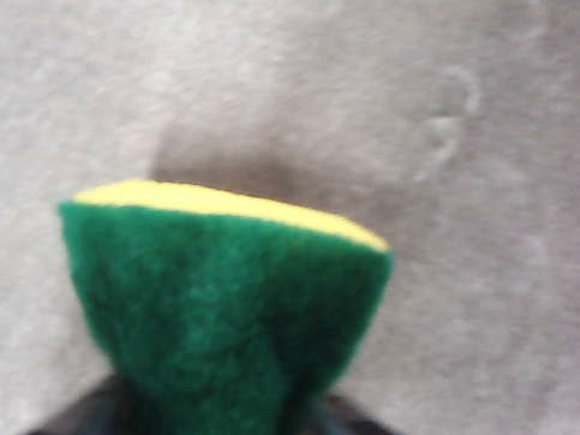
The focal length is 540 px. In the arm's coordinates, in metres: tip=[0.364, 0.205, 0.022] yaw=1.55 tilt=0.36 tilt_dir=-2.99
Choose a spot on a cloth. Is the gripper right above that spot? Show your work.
Cloth: at (226, 314)
Going straight down, the gripper lands at: (210, 379)
Error right in the picture ≈ 0.004 m
Error up in the picture ≈ 0.018 m
Picture right, in the arm's axes = (cos(yaw), sin(yaw)) = (cos(1.55), sin(1.55)) = (0.021, 1.000)
Picture up, in the arm's axes = (-sin(yaw), cos(yaw)) = (-1.000, 0.021)
Move = error right × picture right + error up × picture up = 0.004 × (0.021, 1.000) + 0.018 × (-1.000, 0.021) = (-0.018, 0.004) m
Target = tip + move = (0.364, 0.205) + (-0.018, 0.004) = (0.346, 0.209) m
Distance to move = √((-0.018)² + 0.004²) = 0.018 m
Lined up (within 0.02 m)? 0.018 < 0.02, so yes
